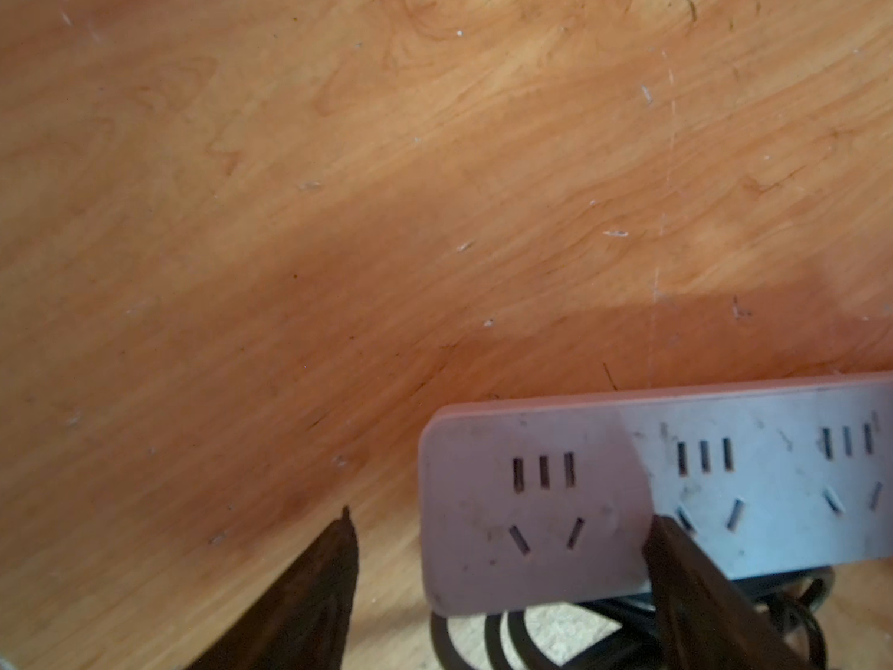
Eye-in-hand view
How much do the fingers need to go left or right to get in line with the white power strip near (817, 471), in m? Right 0.080 metres
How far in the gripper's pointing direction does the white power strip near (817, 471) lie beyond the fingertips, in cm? ~1.0 centimetres
